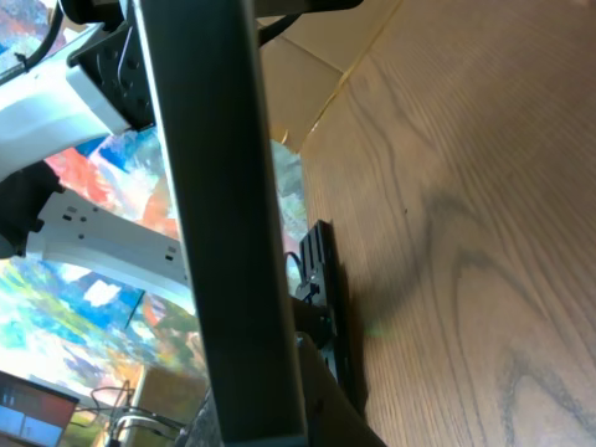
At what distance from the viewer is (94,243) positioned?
1.219 ft

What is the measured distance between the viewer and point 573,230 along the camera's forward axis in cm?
30.6

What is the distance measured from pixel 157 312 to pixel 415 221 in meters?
1.150

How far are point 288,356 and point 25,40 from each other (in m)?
1.018

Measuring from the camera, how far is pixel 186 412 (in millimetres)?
1517

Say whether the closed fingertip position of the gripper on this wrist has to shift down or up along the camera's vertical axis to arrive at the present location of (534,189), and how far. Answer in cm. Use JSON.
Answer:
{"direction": "up", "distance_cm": 6.3}

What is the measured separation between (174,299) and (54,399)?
1242mm

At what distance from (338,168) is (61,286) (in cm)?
108.7

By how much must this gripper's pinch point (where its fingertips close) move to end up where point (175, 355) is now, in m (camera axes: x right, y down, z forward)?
(-0.467, 0.479, 1.432)

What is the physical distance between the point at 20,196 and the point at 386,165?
1.459 ft

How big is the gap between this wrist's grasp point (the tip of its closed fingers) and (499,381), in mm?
273

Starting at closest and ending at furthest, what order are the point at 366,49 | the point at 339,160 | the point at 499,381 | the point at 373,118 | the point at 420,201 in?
the point at 499,381 → the point at 420,201 → the point at 373,118 → the point at 339,160 → the point at 366,49

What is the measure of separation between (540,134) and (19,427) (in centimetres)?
190.9

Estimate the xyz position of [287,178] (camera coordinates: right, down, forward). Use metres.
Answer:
(-0.029, -0.116, 1.032)

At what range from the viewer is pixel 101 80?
22.2 cm

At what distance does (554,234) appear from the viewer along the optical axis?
317 mm

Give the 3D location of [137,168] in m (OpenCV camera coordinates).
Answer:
(-0.410, -0.141, 0.992)

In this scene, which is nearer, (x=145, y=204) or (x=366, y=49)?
(x=366, y=49)

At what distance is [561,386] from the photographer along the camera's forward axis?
0.269 meters

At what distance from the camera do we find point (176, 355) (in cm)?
152.7

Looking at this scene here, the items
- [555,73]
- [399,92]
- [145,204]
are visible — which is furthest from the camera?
[145,204]

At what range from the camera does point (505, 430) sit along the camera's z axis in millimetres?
287

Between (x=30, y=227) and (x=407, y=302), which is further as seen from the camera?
(x=407, y=302)

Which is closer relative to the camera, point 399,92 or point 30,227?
point 30,227

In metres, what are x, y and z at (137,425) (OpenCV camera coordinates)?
(-0.560, 0.703, 1.353)

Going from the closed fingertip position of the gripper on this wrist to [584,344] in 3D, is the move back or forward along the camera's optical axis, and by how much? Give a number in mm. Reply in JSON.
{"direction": "forward", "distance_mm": 174}

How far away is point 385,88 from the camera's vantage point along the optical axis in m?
0.686
